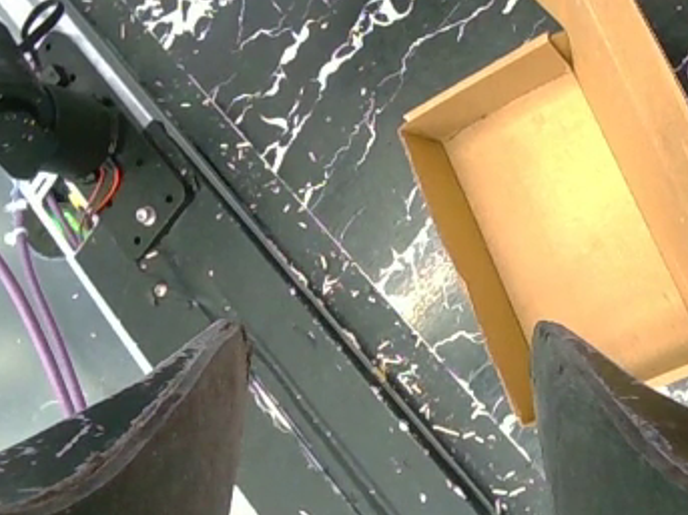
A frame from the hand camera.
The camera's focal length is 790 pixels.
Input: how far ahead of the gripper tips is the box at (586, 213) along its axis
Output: 0.211 m.
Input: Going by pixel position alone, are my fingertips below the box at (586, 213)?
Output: Yes.
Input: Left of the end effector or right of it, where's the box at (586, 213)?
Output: Right.
